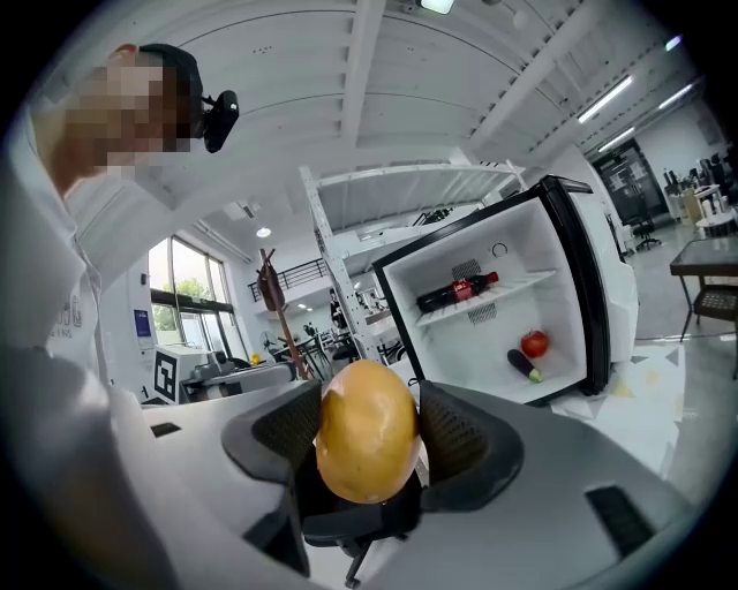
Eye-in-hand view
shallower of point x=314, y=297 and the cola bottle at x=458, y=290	cola bottle at x=458, y=290
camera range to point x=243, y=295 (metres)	5.74
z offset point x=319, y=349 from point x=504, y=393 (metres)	4.11
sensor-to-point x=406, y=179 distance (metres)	0.96
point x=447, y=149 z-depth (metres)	1.56
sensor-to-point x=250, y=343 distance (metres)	5.50
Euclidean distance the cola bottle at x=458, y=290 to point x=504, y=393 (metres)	0.30
